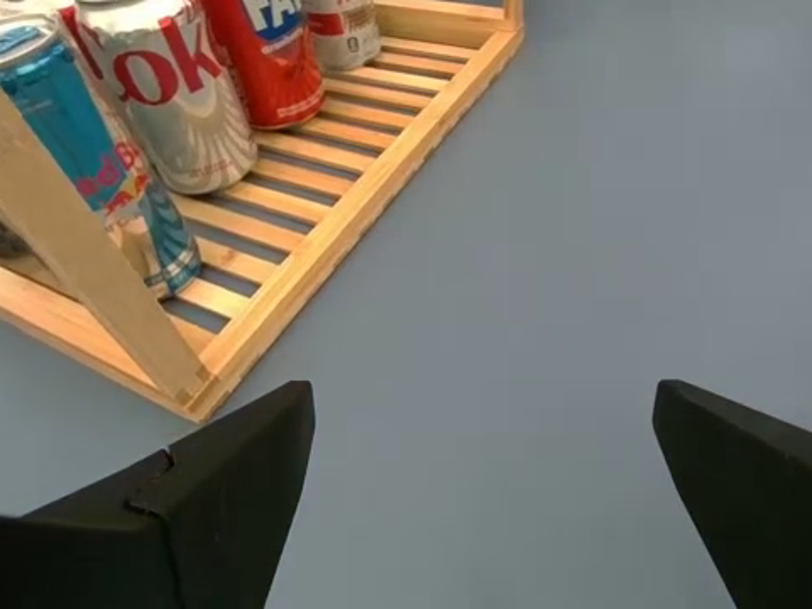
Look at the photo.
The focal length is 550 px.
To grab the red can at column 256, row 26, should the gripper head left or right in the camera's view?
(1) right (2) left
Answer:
2
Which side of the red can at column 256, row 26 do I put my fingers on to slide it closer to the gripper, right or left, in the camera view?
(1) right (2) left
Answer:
2
